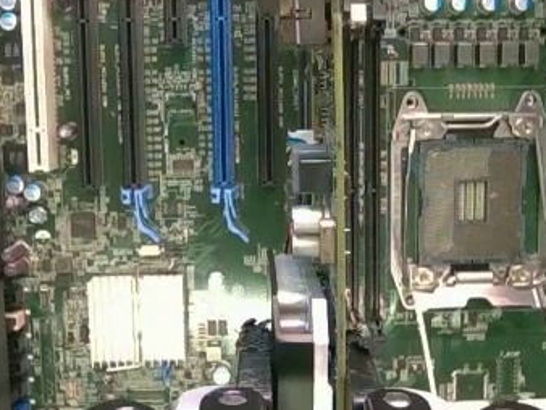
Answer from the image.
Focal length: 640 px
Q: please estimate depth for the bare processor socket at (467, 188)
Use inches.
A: 11.8 inches
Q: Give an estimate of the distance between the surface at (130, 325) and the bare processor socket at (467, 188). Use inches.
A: 6.8 inches
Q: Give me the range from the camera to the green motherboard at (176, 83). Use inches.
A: 11.4 inches
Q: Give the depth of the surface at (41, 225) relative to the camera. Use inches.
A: 11.8 inches
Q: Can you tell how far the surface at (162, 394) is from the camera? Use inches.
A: 12.4 inches
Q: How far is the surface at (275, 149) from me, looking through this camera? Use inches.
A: 11.6 inches
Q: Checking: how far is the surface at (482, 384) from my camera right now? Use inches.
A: 12.6 inches
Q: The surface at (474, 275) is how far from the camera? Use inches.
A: 11.9 inches
